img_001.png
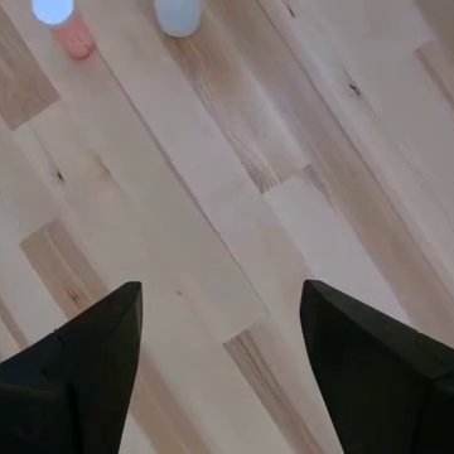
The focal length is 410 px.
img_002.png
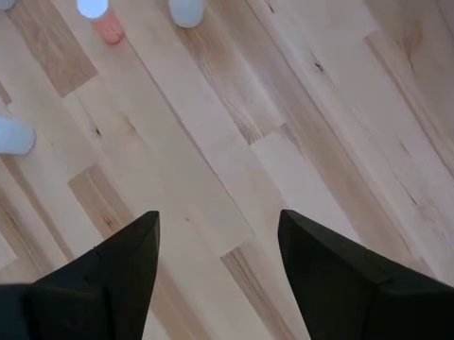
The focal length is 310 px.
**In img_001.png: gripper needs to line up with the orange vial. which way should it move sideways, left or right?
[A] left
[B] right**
[A] left

